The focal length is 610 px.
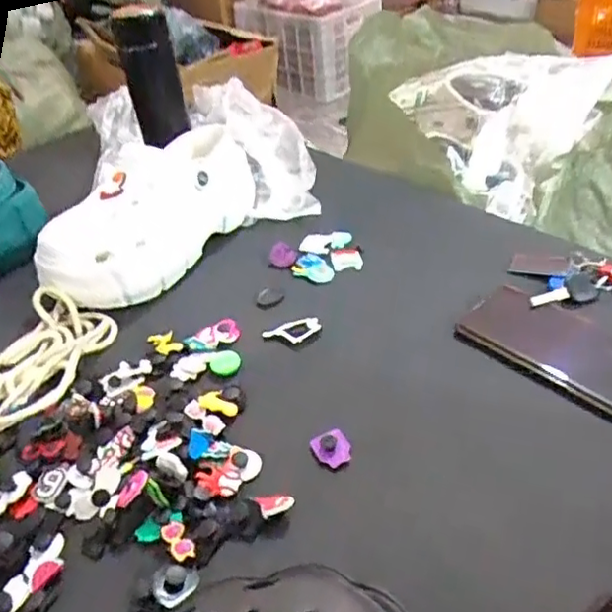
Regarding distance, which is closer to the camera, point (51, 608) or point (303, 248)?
point (51, 608)

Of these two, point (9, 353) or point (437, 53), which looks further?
point (437, 53)

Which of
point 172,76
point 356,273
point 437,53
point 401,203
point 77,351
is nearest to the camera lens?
point 77,351

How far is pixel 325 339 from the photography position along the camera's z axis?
1.694ft

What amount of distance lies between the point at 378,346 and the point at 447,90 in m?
0.43

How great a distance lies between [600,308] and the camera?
507 millimetres

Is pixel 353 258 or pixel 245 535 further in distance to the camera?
pixel 353 258

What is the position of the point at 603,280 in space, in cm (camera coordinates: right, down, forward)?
(25.3, -2.1, 52.3)

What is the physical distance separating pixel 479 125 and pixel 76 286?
1.602 feet

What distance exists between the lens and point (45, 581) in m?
0.37

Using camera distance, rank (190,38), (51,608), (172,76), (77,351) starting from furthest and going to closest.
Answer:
1. (190,38)
2. (172,76)
3. (77,351)
4. (51,608)

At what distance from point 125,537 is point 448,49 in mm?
899

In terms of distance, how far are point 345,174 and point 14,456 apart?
442mm

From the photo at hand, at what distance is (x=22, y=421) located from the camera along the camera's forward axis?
0.47 m

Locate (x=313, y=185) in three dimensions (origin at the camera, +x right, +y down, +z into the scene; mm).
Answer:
(8, -134, 679)

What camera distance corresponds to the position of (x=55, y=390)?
0.49 m

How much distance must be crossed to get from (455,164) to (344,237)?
0.602ft

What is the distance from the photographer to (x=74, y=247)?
0.54 m

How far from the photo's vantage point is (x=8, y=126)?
0.92 m

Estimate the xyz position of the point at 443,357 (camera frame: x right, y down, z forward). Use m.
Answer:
(0.110, 0.041, 0.489)

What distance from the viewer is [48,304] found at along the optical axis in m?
0.58

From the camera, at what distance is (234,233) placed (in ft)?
2.19

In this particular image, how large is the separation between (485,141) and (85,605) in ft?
1.99
